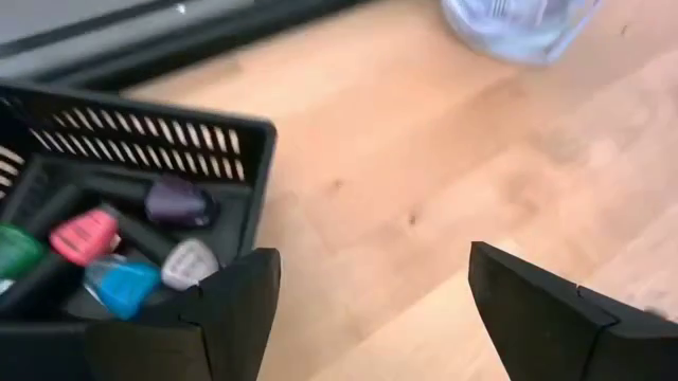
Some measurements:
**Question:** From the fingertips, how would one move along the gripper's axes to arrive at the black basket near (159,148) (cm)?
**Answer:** Left: 10.6 cm / up: 1.6 cm / forward: 8.0 cm.

